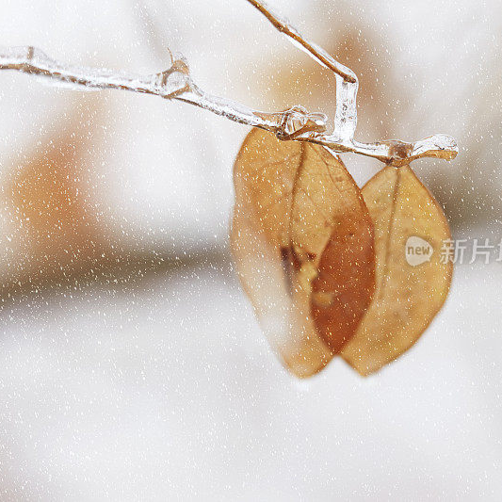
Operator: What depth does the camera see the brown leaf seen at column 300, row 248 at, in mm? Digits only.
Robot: 124
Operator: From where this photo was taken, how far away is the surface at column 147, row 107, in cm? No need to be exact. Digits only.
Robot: 12
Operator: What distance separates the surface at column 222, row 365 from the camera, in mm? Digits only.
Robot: 129
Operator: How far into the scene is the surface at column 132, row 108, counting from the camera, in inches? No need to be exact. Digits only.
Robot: 5
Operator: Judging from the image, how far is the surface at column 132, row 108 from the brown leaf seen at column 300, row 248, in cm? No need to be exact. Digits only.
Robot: 4
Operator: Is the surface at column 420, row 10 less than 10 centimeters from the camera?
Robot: Nope.
